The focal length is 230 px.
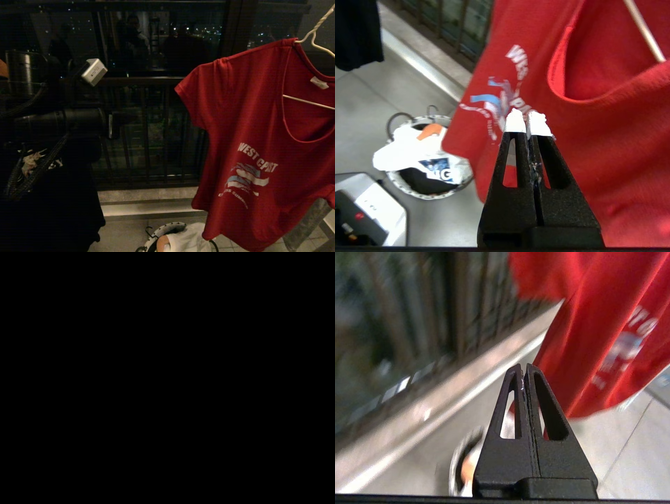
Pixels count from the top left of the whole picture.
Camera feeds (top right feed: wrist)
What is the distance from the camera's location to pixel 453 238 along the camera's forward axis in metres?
1.080

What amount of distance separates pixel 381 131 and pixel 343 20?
0.653 meters

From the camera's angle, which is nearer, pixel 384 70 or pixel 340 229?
pixel 340 229

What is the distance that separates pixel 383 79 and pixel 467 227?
92.5 cm

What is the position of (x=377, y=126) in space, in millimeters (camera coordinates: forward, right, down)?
(1193, -655, 2)

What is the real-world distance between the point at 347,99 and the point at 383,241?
0.774 meters

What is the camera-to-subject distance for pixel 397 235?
34.37 inches

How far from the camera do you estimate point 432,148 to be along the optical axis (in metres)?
0.922

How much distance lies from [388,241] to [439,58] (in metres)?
0.844

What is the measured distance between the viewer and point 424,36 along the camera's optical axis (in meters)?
1.188

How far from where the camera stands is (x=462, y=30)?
1.080 metres

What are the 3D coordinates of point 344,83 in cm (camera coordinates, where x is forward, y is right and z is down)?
(123.7, -85.8, -22.9)

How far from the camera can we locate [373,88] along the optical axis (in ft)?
4.138

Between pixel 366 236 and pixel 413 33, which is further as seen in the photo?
pixel 413 33

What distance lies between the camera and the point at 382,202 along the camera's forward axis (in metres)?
0.899

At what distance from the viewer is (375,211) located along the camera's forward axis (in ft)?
2.901

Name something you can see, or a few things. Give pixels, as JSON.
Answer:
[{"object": "basket", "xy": [424, 196]}]
